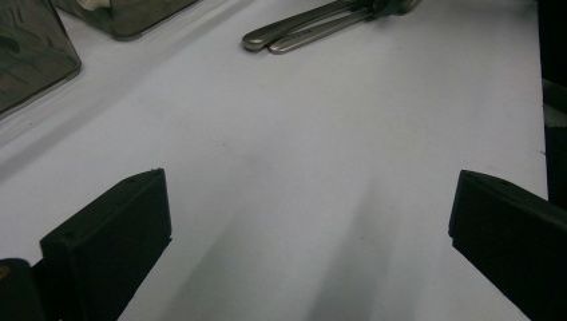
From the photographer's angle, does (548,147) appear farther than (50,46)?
Yes

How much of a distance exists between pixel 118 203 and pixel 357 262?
94 millimetres

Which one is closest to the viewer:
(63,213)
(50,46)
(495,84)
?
(63,213)

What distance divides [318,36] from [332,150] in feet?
0.342

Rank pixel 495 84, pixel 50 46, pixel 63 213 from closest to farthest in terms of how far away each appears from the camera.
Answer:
pixel 63 213 < pixel 50 46 < pixel 495 84

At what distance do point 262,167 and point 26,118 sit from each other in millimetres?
118

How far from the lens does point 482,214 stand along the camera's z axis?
0.239 ft

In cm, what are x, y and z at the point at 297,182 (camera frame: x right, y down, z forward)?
(0.7, 1.1, 14.0)

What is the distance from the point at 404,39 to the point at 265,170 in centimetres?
17.5

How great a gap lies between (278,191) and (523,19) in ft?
1.077

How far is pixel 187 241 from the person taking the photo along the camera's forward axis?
117 millimetres

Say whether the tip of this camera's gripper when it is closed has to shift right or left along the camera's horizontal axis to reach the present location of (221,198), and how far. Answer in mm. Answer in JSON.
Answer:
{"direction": "left", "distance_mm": 38}

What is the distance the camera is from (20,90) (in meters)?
0.141

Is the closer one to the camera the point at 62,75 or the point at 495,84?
the point at 62,75

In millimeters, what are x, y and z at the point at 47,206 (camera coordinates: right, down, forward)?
(-96, 19, 117)

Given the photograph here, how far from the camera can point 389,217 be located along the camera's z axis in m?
0.136

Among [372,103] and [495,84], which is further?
[495,84]

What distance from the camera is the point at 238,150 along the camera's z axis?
14.7 cm

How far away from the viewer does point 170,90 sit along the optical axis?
0.165 metres

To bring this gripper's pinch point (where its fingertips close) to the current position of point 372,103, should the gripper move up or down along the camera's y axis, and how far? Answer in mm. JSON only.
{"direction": "up", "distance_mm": 42}

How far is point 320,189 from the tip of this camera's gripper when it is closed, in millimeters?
30

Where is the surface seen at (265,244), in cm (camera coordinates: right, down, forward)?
(-0.7, 3.5, 12.1)

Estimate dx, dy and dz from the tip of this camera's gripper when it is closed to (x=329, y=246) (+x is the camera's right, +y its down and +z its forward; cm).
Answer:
(0.9, 3.0, 1.1)

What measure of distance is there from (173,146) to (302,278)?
0.087 metres

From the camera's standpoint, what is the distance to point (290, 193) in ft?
0.448

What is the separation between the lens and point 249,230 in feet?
0.403

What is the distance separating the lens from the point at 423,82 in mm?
203
